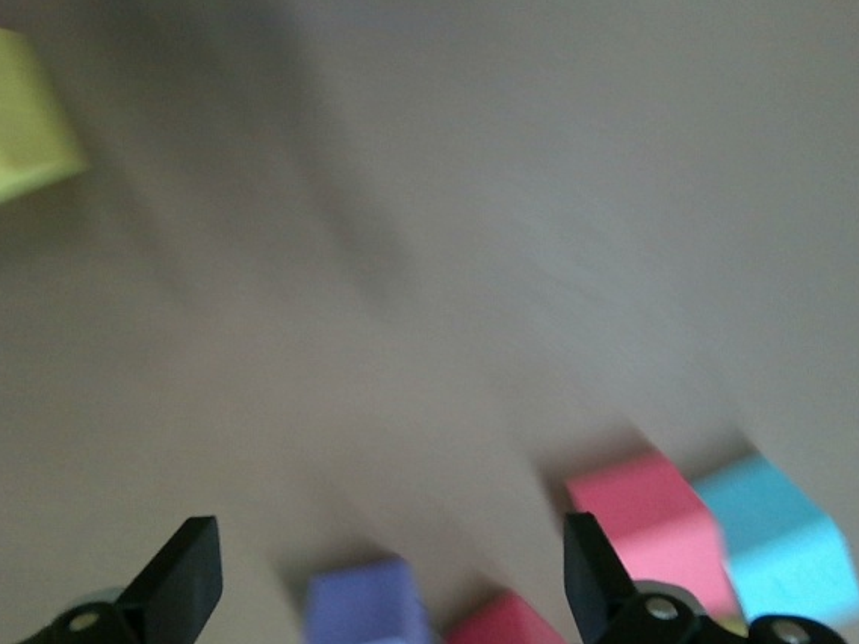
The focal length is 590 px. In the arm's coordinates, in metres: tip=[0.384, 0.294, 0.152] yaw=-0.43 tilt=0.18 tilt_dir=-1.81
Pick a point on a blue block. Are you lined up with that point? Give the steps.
Blue block: pixel (788, 561)
Going straight down, the gripper lands at: (397, 335)
Gap right in the image ≈ 0.197 m
Gap up in the image ≈ -0.109 m
Image right, in the arm's axes = (cos(yaw), sin(yaw)) = (cos(-0.43), sin(-0.43)) = (0.909, -0.417)
Image up, in the arm's axes = (-sin(yaw), cos(yaw)) = (0.417, 0.909)
Move = gap right × image right + gap up × image up = 0.197 × (0.909, -0.417) + (-0.109) × (0.417, 0.909) = (0.134, -0.181) m
New position = tip + move = (0.384, 0.294) + (0.134, -0.181) = (0.518, 0.113) m
Distance to move = √(0.134² + (-0.181)²) = 0.225 m
Lined up (within 0.02 m)? 0.225 ≥ 0.02, so no
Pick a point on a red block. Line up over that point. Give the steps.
Red block: pixel (507, 637)
Going straight down, the gripper lands at: (397, 335)
Gap right in the image ≈ 0.059 m
Gap up in the image ≈ -0.180 m
Image right, in the arm's axes = (cos(yaw), sin(yaw)) = (cos(-0.43), sin(-0.43)) = (0.909, -0.417)
Image up, in the arm's axes = (-sin(yaw), cos(yaw)) = (0.417, 0.909)
Move = gap right × image right + gap up × image up = 0.059 × (0.909, -0.417) + (-0.180) × (0.417, 0.909) = (-0.021, -0.188) m
New position = tip + move = (0.384, 0.294) + (-0.021, -0.188) = (0.363, 0.106) m
Distance to move = √((-0.021)² + (-0.188)²) = 0.189 m
Already lined up (within 0.02 m)? 0.189 ≥ 0.02, so no
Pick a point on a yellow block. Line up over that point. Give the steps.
Yellow block: pixel (9, 142)
Going straight down, the gripper lands at: (397, 335)
Gap right in the image ≈ -0.154 m
Gap up in the image ≈ 0.103 m
Image right, in the arm's axes = (cos(yaw), sin(yaw)) = (cos(-0.43), sin(-0.43)) = (0.909, -0.417)
Image up, in the arm's axes = (-sin(yaw), cos(yaw)) = (0.417, 0.909)
Move = gap right × image right + gap up × image up = -0.154 × (0.909, -0.417) + 0.103 × (0.417, 0.909) = (-0.097, 0.158) m
New position = tip + move = (0.384, 0.294) + (-0.097, 0.158) = (0.287, 0.452) m
Distance to move = √((-0.097)² + 0.158²) = 0.185 m
Already lined up (within 0.02 m)? 0.185 ≥ 0.02, so no
